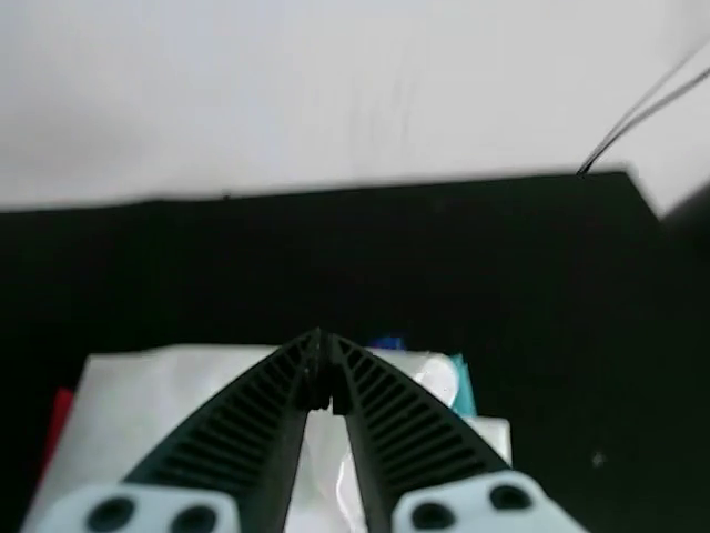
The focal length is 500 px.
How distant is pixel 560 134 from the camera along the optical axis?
404mm

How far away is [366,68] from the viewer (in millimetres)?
318

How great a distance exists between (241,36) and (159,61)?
0.163 ft

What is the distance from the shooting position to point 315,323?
0.315m

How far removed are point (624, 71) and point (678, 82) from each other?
0.185 ft

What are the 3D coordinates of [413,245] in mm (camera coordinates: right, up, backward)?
(46, 9, -359)

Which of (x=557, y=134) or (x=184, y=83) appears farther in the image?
(x=557, y=134)

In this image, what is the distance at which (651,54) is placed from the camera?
0.352 meters

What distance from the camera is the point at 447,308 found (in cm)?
33.6

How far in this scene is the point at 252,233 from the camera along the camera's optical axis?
34.5 cm

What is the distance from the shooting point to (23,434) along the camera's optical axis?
26.0cm

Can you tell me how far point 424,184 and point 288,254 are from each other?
125 mm

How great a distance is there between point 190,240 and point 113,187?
0.070 metres

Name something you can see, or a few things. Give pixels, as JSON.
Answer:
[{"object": "white shirt", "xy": [144, 410]}]

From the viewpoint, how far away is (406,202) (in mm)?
380

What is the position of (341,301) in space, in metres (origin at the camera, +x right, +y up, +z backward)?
(-0.005, -0.028, -0.327)
